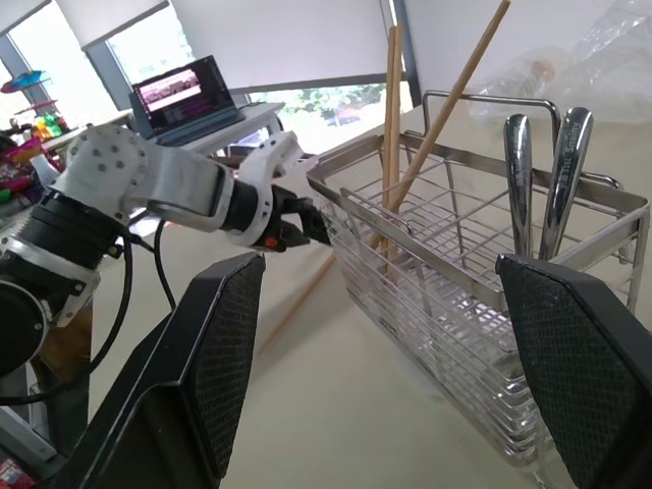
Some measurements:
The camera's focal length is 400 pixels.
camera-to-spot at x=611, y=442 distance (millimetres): 61
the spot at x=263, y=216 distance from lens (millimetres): 356
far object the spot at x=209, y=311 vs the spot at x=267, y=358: spot at x=267, y=358
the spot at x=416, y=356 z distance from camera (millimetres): 304
